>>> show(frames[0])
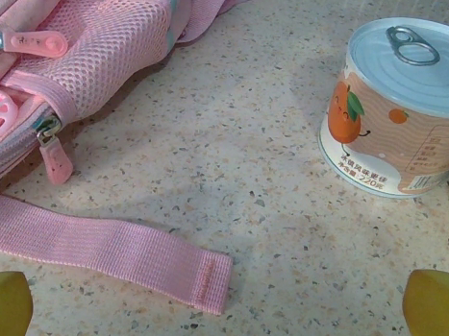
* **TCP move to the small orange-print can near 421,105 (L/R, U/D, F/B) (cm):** right 8.8 / up 2.0 / forward 8.4
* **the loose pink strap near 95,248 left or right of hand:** left
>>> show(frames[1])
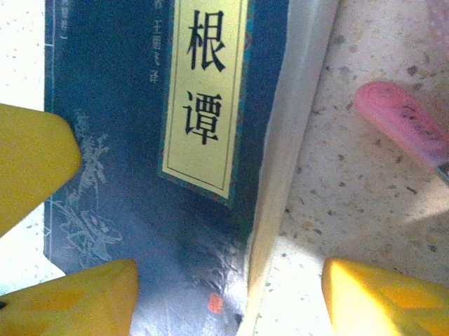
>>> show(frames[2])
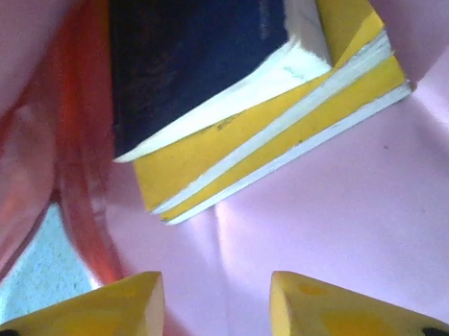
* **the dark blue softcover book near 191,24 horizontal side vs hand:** left
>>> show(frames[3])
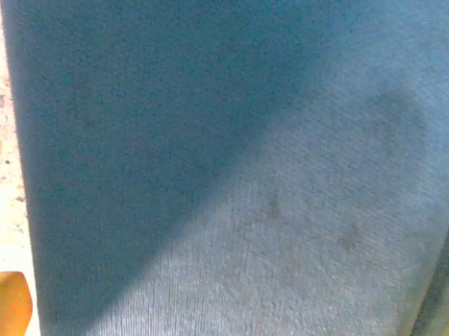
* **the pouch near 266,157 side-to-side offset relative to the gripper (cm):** right 0.9
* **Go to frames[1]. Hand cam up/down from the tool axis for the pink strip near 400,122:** up
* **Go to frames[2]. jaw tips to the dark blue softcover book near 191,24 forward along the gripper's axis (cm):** 11.2
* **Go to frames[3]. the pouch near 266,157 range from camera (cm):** 7.2
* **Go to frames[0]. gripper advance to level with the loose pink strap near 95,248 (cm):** 6.1
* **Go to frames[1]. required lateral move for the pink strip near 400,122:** right
